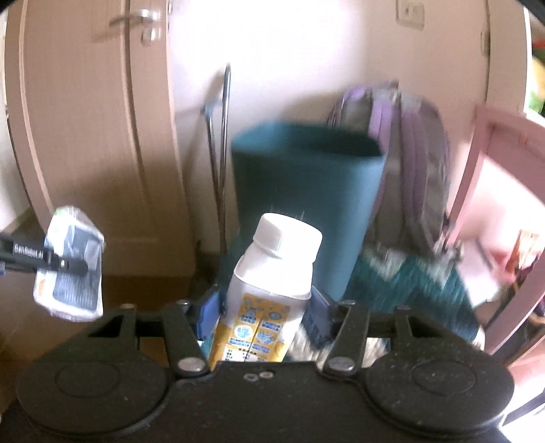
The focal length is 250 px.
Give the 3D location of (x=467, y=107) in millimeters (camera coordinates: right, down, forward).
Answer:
(602, -379, 520)

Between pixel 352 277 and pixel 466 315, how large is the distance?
28.8cm

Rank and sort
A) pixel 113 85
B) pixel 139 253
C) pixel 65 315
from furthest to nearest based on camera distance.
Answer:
1. pixel 139 253
2. pixel 113 85
3. pixel 65 315

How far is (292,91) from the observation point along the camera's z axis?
0.646 m

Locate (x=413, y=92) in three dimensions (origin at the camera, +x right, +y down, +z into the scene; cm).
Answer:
(41.1, -40.0, 55.9)

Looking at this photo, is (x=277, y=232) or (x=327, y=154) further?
(x=327, y=154)

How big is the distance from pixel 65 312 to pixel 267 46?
75.3cm

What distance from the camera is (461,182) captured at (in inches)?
24.77

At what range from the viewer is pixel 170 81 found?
23.57 inches

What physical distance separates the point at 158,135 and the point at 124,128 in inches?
4.96

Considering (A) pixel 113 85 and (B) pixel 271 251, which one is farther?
(A) pixel 113 85

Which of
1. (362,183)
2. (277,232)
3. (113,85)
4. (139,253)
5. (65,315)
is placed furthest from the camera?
(139,253)

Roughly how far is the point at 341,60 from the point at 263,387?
75.1 cm

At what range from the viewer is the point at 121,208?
2.700ft

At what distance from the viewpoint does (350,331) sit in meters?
0.074

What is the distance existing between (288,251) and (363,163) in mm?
202

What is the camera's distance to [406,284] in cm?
49.9

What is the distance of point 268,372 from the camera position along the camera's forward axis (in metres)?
0.056

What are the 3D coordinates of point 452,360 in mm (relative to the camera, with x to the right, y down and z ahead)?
(50, 35, 49)

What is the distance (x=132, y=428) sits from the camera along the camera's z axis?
0.105 ft

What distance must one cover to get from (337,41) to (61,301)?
796 millimetres

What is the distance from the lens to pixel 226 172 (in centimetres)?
82.9

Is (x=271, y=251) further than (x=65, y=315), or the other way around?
(x=65, y=315)
